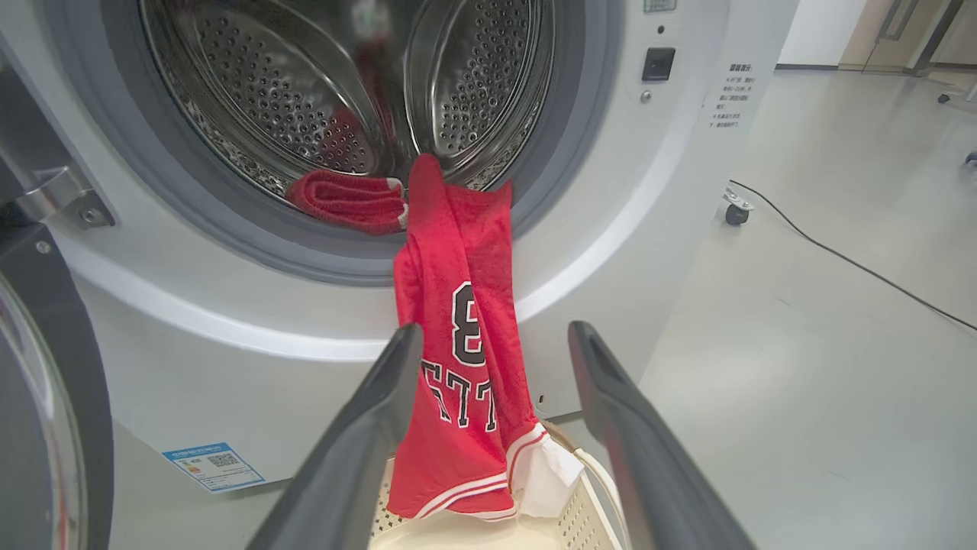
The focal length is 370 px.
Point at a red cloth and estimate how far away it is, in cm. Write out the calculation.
Pixel: (476, 426)
Opposite edges: (465, 513), (475, 191)
Size in the image = sqrt((475 - 465)**2 + (513 - 191)**2) = 322 px
Physical size ~ 28.4 cm
Depth = focal length * physical size / size in the image = 370 * 28.4 / 322 = 32.6 cm
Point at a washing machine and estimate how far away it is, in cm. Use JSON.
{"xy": [262, 277], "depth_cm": 25.2}
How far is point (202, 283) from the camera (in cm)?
24.2
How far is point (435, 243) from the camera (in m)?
0.263
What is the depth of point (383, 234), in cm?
28.5
